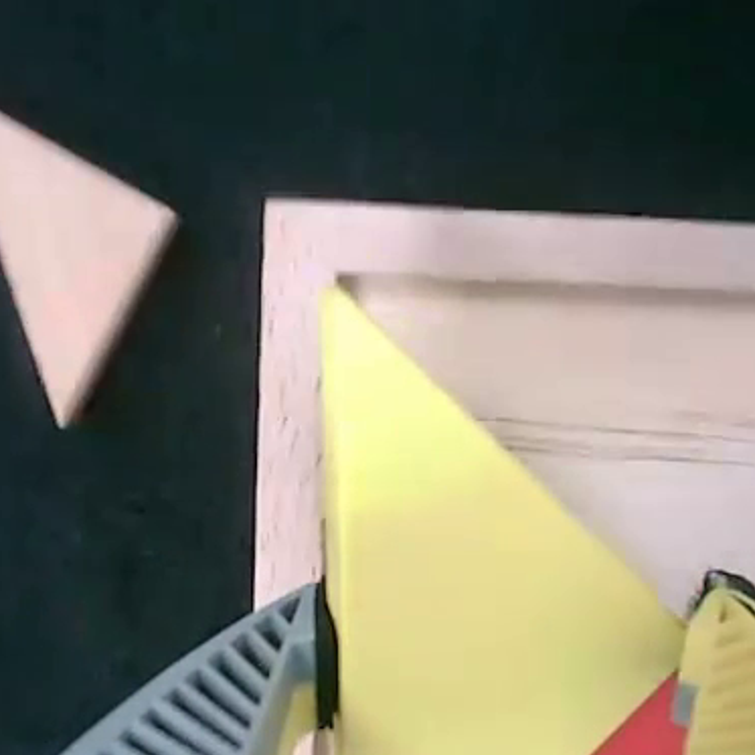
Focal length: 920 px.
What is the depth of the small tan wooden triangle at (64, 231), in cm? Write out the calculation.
Actual size ≈ 2.3 cm
Edges: (0, 254), (155, 200)
Size in the image = √((155 − 0)² + (254 − 200)²) = 164 px
Depth = focal length × actual size / size in the image = 920 × 2.3 / 164 = 12.9 cm
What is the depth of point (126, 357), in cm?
13.2
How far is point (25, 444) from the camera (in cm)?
13.3
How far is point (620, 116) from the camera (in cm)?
12.7
